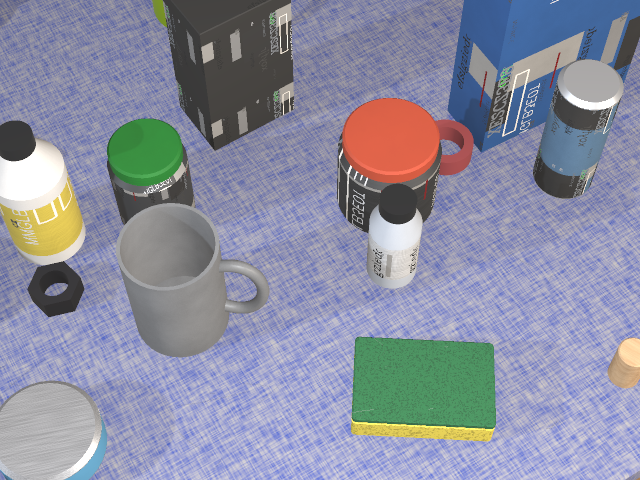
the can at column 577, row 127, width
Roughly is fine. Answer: Maybe 0.05m.
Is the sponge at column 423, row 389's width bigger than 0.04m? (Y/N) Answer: Y
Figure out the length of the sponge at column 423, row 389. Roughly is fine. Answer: It measures roughly 0.11m.
